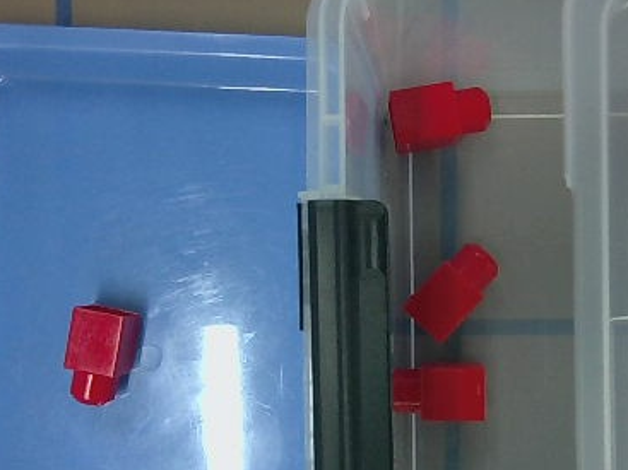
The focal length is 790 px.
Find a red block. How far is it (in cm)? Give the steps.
Location: (105, 335)
Edges: (92, 403), (109, 309)
Apparent size = sqrt((109 - 92)^2 + (403 - 309)^2) = 96 px
Real size: about 5.7 cm
Distance = focal length * real size / apparent size = 790 * 5.7 / 96 = 46.9 cm
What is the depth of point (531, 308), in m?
0.484
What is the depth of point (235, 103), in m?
0.487
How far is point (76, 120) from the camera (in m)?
0.488
